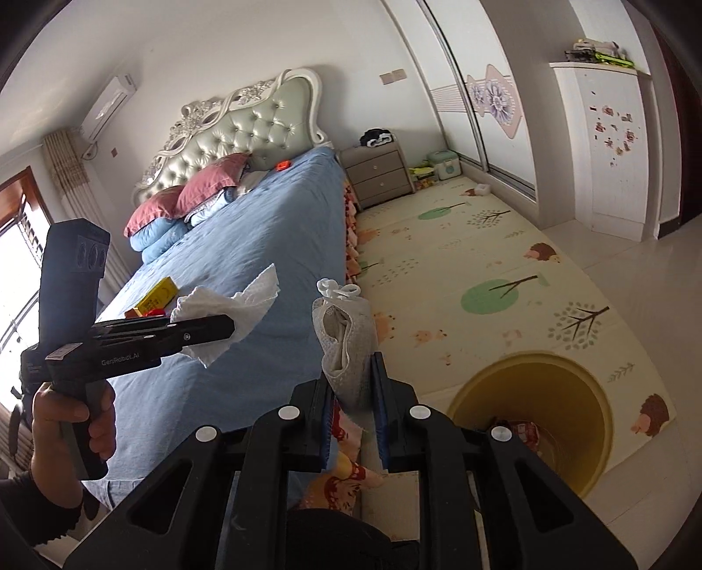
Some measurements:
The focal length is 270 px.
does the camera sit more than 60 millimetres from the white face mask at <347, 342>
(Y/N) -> Y.
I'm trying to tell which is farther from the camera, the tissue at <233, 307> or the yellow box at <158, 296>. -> The yellow box.
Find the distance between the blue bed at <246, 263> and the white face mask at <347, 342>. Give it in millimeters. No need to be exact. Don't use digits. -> Four hundred forty-one millimetres.
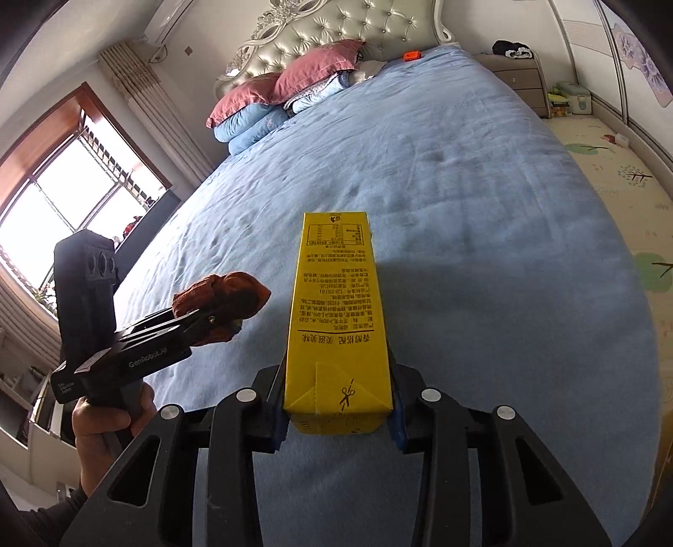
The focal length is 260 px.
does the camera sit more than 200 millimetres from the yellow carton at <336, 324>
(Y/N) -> N.
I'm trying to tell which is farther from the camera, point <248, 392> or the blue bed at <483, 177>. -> The blue bed at <483, 177>.
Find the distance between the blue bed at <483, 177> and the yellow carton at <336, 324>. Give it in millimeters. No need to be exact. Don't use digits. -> One hundred ninety-two millimetres.
